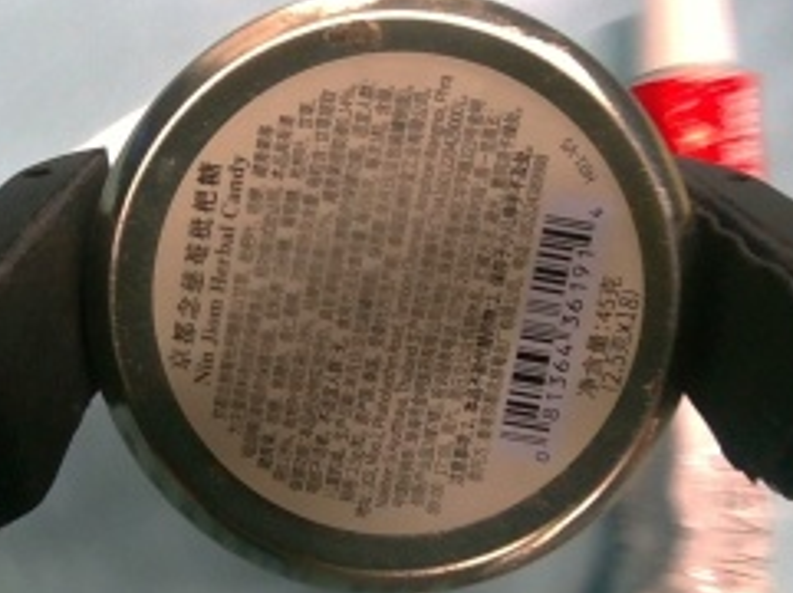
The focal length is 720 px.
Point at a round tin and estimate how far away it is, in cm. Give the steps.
Location: (393, 205)
Edge pixels: (108, 269), (676, 310)
Apparent size = sqrt((676 - 108)**2 + (310 - 269)**2) = 569 px
Physical size ~ 5.9 cm
Distance = focal length * physical size / apparent size = 720 * 5.9 / 569 = 7.5 cm
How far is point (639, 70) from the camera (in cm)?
12.5
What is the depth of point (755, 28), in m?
0.139
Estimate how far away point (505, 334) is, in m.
0.073
